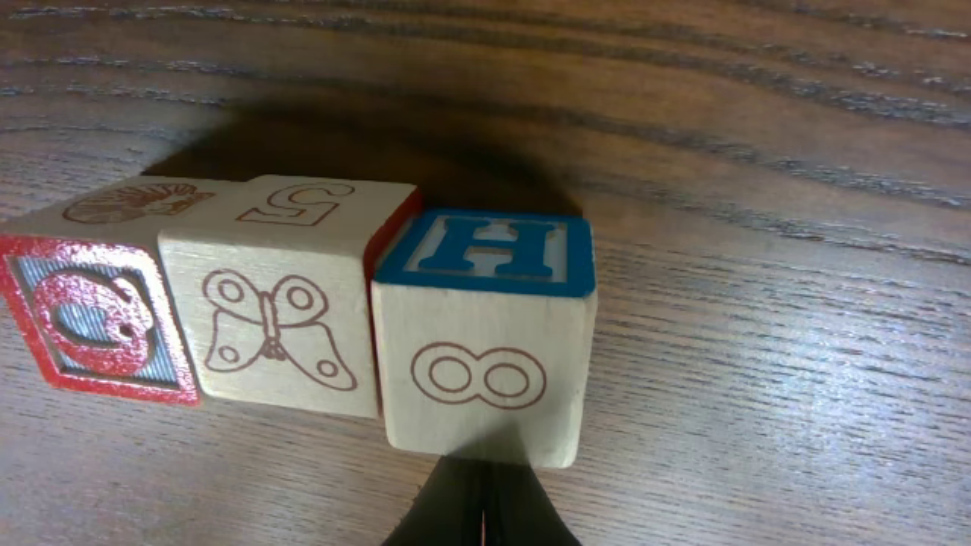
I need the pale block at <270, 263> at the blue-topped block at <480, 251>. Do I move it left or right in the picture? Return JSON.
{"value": "right"}

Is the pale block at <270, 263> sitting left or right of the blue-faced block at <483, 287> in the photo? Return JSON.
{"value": "left"}

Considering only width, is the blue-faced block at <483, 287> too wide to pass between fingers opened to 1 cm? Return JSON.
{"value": true}

